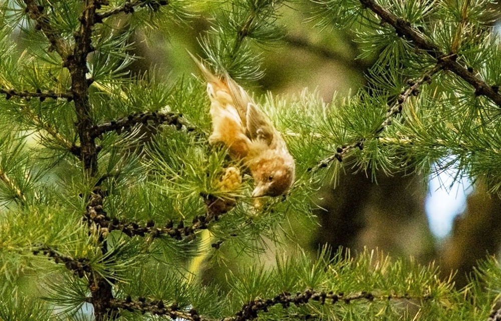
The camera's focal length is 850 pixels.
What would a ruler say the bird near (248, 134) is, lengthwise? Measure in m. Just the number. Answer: 0.150
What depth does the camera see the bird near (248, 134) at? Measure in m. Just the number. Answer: 0.742
